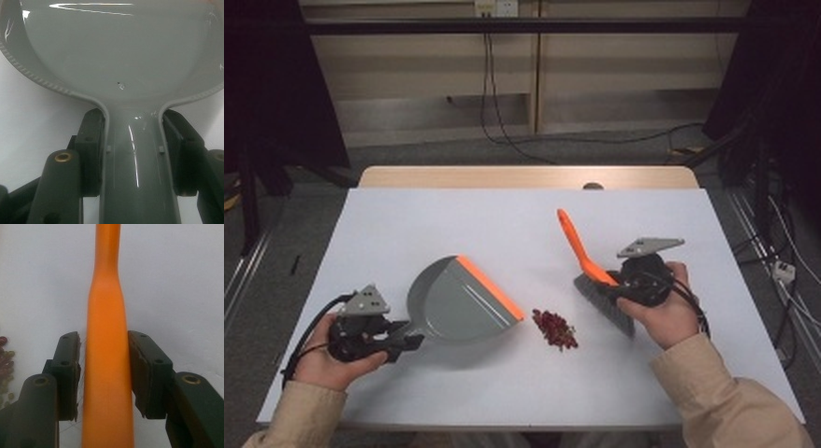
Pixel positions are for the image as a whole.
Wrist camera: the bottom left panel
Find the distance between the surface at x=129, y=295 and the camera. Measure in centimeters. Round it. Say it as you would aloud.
twenty-one centimetres
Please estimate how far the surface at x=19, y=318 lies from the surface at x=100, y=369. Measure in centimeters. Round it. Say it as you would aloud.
thirteen centimetres
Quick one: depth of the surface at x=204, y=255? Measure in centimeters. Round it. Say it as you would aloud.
twenty-four centimetres
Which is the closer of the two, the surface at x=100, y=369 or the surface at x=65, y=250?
the surface at x=100, y=369
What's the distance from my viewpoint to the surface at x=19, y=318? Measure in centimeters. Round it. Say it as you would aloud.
eighteen centimetres
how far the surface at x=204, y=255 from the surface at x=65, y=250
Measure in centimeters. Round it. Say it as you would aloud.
sixteen centimetres
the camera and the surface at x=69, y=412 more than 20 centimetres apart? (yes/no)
no
